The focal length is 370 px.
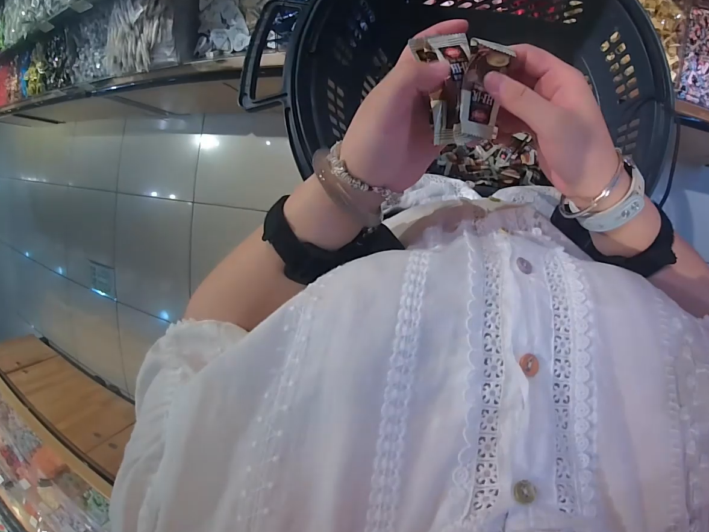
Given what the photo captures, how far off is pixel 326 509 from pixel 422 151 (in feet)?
0.707

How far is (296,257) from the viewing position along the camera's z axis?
0.259 m

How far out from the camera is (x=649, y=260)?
19.8cm

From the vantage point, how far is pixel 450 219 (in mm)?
278

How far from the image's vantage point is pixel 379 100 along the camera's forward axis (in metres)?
0.187

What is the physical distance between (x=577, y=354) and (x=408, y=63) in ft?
0.576

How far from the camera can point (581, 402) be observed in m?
0.139

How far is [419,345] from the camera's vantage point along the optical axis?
164 mm

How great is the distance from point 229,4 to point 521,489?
107.2cm

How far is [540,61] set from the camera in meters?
0.185

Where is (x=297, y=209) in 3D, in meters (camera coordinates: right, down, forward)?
(-0.039, -0.038, 0.248)

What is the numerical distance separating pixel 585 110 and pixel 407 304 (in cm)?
15.1

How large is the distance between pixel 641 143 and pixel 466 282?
1.346 ft

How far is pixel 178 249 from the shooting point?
1.688 metres

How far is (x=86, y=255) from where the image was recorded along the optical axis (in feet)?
6.604

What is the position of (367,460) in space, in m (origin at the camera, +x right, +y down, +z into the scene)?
(0.003, 0.080, 0.138)

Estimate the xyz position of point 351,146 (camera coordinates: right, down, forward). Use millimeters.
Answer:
(-3, -70, 212)

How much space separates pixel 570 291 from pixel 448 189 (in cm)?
22.9
